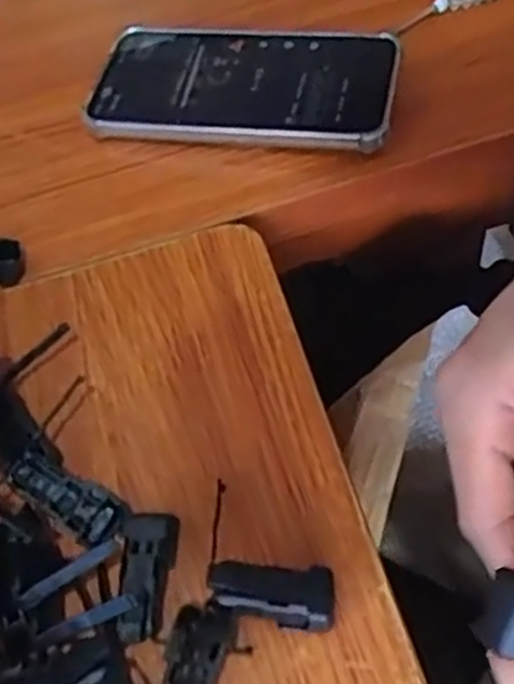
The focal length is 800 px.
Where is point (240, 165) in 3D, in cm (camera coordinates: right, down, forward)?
(-0.8, -9.5, 42.4)

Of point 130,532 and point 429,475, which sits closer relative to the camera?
point 130,532

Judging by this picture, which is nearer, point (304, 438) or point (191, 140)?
point (304, 438)

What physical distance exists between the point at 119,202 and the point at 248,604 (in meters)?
0.223

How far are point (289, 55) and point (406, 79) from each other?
6.8cm

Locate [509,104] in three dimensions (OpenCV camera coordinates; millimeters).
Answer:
(139, -131, 422)

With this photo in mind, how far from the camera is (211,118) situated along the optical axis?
0.419 meters

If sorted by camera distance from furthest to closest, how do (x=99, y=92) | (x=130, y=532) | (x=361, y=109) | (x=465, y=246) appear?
(x=465, y=246) > (x=99, y=92) > (x=361, y=109) > (x=130, y=532)

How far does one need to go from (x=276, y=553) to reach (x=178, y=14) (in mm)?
343

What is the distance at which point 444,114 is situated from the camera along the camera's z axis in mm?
427

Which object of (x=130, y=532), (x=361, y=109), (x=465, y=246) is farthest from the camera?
(x=465, y=246)

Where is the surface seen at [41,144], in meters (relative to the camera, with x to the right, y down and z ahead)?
(-0.120, -0.111, 0.449)

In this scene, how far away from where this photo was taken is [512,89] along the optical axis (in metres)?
0.426

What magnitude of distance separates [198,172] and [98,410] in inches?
5.59

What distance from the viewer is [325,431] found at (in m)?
0.342

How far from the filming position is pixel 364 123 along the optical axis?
398 mm

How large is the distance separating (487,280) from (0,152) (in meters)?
0.314

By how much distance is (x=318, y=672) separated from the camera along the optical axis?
30.1 centimetres

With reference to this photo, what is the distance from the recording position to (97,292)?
39.1 centimetres

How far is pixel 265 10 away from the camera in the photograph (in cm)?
48.5

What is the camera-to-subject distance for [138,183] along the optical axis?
42.8cm

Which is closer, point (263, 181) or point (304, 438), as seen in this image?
point (304, 438)

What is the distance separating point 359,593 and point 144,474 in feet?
0.331
